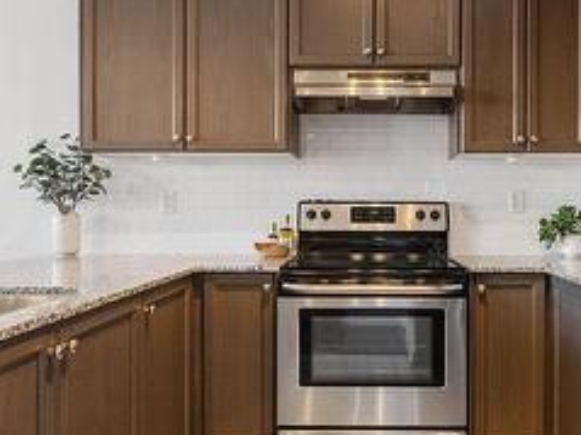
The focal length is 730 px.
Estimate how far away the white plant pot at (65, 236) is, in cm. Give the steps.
Endpoints: (67, 211), (67, 256)
Actual span ~ 20.4 cm
Span in the image = 256 - 211 = 45 px
Depth = focal length * actual span / span in the image = 730 * 20.4 / 45 = 330.9 cm
